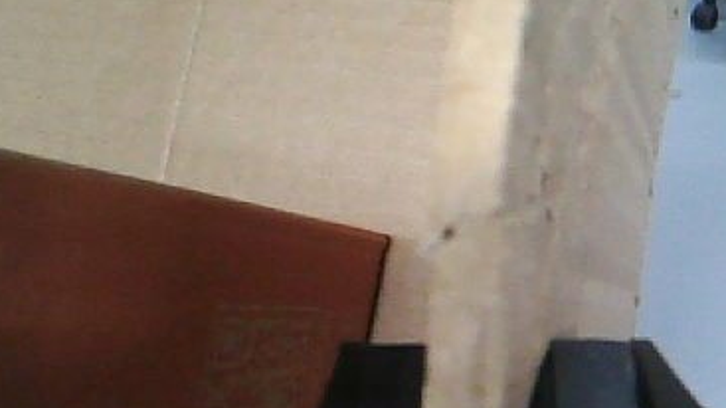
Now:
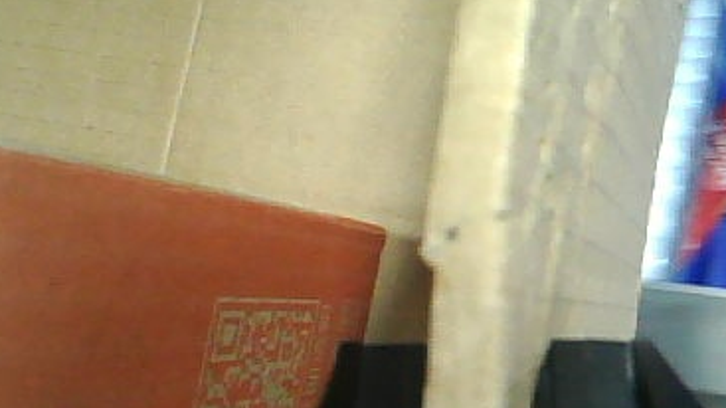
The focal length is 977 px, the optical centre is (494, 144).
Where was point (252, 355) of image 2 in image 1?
[252, 362]
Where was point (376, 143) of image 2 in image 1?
[373, 147]
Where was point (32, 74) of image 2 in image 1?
[28, 81]
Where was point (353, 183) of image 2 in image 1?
[350, 187]
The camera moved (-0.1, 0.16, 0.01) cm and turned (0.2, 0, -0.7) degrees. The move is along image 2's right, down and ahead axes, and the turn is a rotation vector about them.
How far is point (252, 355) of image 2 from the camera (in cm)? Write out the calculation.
In image 1: (252, 362)
Lens distortion: small
Without the rotation = (252, 362) rotated by (-0.2, 0, 0.7) degrees = (249, 363)
Disparity in y = 363 - 355 = 8 px, too small to triangulate
Depth ≈ 18.5 cm
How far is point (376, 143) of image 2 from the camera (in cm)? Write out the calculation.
In image 1: (373, 147)
Lens distortion: small
Without the rotation = (373, 147) rotated by (-0.2, 0, 0.7) degrees = (373, 149)
Disparity in y = 149 - 143 = 6 px, too small to triangulate
Depth ≈ 31.3 cm
